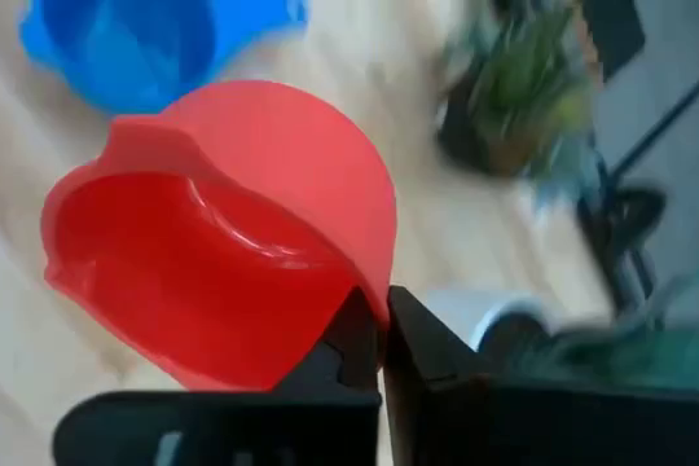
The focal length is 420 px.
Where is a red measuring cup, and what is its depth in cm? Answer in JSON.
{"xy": [220, 227], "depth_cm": 14.5}
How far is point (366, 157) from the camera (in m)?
0.112
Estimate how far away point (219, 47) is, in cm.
21.3
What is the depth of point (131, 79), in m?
0.225
